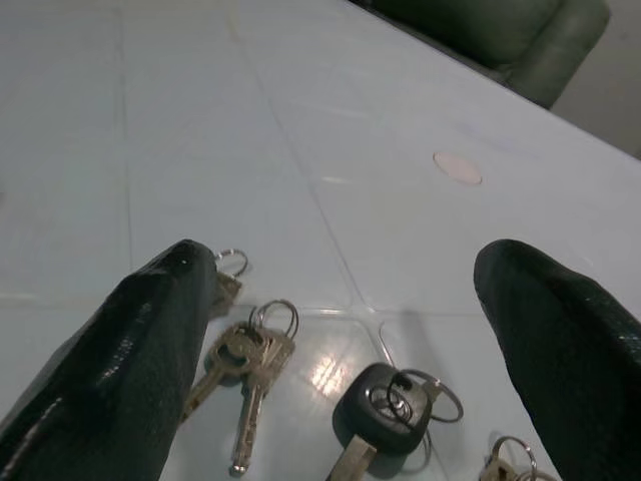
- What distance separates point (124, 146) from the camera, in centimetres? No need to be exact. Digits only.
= 23
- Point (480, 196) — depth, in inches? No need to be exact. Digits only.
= 13
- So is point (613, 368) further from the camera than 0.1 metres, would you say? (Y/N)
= N
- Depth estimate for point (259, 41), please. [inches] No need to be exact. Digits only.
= 17
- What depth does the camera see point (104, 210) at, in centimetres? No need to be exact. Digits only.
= 19
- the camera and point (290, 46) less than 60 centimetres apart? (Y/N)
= Y
